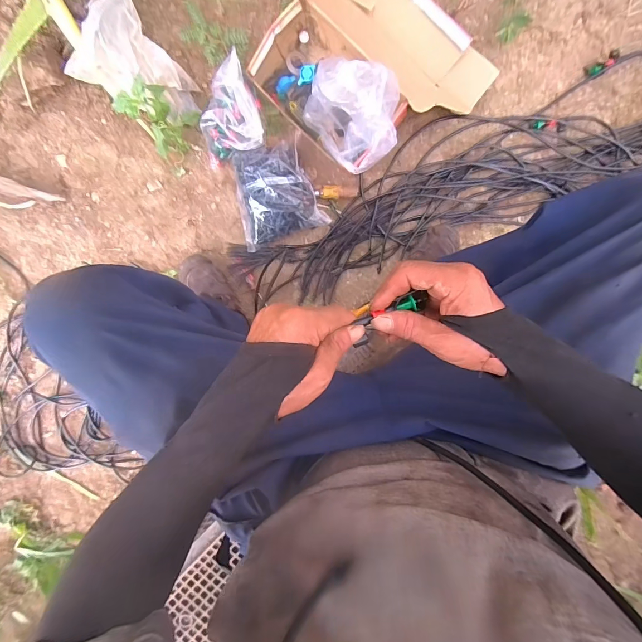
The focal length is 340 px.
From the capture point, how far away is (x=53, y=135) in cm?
75.5

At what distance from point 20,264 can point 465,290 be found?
0.96 meters

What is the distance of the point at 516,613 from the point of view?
0.19 meters

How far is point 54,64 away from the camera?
0.71m

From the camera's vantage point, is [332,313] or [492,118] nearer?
[332,313]

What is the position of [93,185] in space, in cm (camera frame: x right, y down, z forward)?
(-52.8, -31.3, 77.9)

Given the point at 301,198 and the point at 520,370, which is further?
the point at 301,198

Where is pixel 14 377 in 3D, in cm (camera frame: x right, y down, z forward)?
(-73.0, 13.3, 80.2)

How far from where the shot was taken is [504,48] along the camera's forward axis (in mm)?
710

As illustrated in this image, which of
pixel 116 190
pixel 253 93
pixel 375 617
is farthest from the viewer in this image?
pixel 116 190

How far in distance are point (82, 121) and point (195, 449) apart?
873mm

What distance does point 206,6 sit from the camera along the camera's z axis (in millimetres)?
738

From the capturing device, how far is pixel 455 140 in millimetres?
746

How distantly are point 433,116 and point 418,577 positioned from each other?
815mm

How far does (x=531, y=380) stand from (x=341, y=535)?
19.4 centimetres

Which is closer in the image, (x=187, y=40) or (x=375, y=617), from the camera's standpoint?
(x=375, y=617)

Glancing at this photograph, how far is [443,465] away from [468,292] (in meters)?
0.18

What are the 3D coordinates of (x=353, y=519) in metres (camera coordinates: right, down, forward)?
(0.027, 0.164, 0.278)

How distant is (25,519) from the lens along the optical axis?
0.79 m

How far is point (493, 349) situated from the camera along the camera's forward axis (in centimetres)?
24.8

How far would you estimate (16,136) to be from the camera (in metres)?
0.75

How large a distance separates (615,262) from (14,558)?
127.3cm

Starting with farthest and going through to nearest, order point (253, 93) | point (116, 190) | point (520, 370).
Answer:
point (116, 190) > point (253, 93) > point (520, 370)
